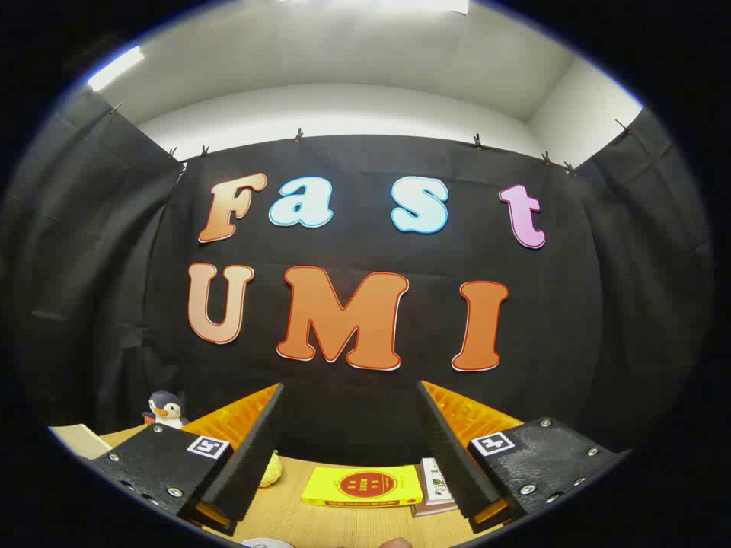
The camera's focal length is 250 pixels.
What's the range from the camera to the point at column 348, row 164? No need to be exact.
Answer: Roughly 83 cm.
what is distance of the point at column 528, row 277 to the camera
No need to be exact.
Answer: Approximately 69 cm.
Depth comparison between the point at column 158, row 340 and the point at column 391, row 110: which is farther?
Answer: Probably the point at column 391, row 110.
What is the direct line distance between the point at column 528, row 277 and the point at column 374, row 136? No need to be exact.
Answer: They're about 82 cm apart.
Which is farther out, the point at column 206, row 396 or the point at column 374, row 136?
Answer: The more distant is the point at column 374, row 136.
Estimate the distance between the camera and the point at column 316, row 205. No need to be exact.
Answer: Approximately 79 cm.
